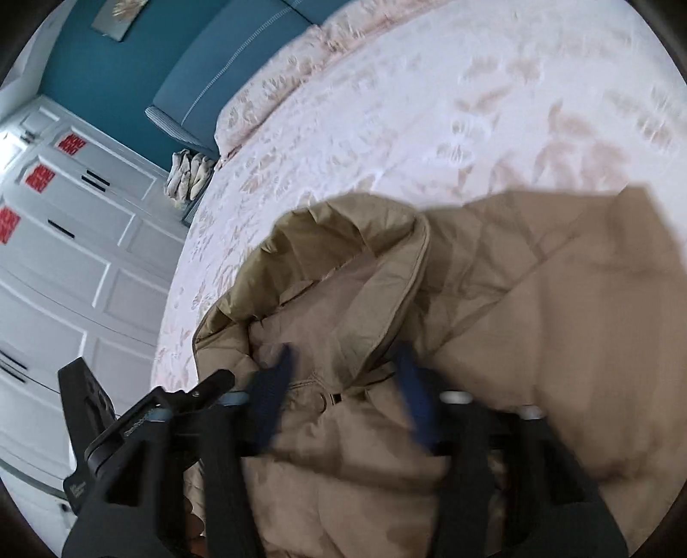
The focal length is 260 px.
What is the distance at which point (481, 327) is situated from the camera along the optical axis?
0.356 feet

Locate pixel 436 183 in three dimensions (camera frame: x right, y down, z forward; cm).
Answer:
(7.8, -7.9, 20.0)

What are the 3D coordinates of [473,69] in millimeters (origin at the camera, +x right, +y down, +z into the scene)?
(166, -267, 226)

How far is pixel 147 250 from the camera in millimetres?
1243

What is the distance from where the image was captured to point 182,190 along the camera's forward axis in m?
1.37

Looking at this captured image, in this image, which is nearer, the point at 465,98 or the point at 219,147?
the point at 465,98

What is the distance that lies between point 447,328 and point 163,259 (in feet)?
5.41

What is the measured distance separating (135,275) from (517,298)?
5.202 feet

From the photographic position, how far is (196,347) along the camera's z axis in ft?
0.80

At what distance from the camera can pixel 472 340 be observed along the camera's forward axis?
0.11m

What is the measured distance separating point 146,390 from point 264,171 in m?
1.15

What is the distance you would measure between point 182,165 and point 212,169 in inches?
9.28

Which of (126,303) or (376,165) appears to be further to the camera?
(126,303)

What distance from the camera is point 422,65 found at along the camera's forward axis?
306 millimetres

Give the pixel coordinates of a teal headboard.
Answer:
[223,56]

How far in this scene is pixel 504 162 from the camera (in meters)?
0.16

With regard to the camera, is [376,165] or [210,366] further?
[376,165]

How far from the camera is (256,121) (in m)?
0.87
